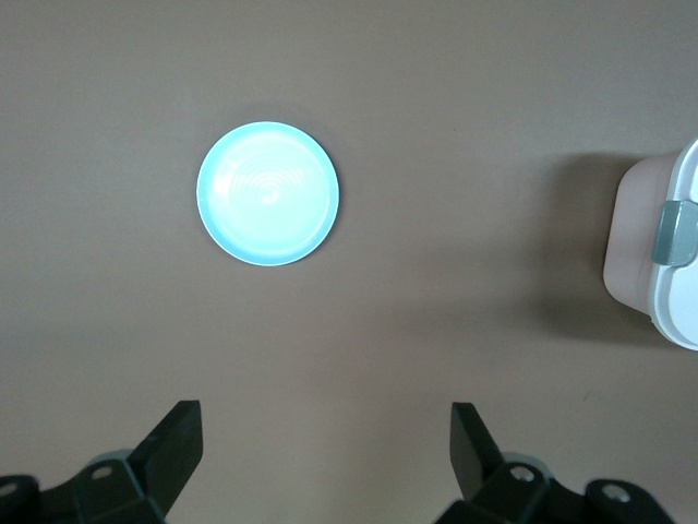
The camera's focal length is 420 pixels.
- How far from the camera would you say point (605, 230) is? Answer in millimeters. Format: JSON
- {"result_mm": 573}
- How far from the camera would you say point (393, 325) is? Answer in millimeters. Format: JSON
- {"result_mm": 592}
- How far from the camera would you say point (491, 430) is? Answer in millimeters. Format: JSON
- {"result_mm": 613}
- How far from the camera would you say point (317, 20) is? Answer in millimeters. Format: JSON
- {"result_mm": 539}
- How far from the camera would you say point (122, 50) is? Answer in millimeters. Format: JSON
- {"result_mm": 545}
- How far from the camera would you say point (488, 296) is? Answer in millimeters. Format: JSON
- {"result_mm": 586}
